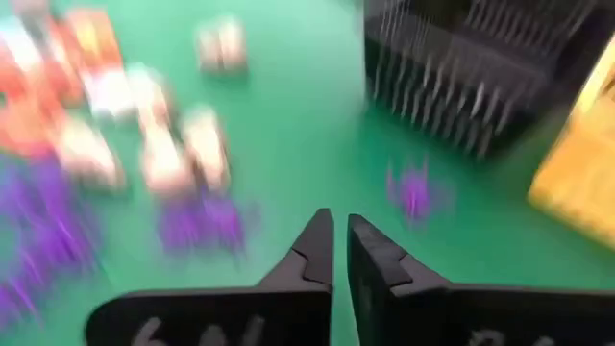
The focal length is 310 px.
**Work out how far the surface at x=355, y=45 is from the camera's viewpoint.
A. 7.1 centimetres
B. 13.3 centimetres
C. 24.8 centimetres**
C

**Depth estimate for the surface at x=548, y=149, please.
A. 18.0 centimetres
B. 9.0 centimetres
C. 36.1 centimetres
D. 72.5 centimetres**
A

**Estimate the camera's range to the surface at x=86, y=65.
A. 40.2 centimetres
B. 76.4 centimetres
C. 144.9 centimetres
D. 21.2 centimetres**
D

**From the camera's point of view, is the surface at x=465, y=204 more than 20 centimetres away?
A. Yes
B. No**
B

